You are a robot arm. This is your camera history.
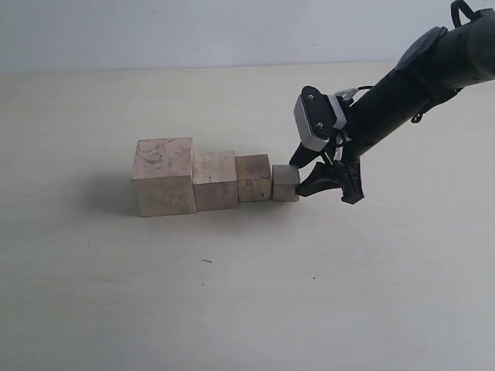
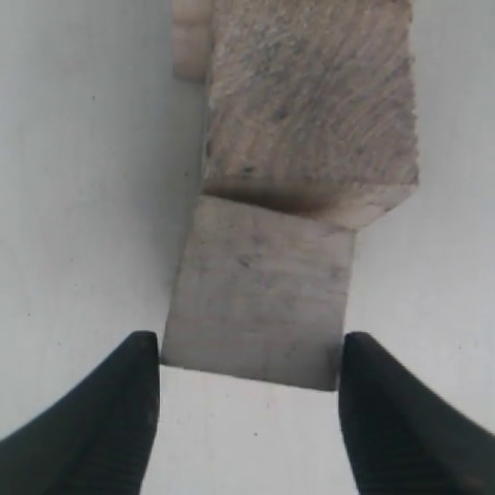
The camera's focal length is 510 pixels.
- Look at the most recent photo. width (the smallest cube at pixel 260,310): 3.8 cm.
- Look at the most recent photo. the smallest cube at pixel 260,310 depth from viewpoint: 11.0 cm.
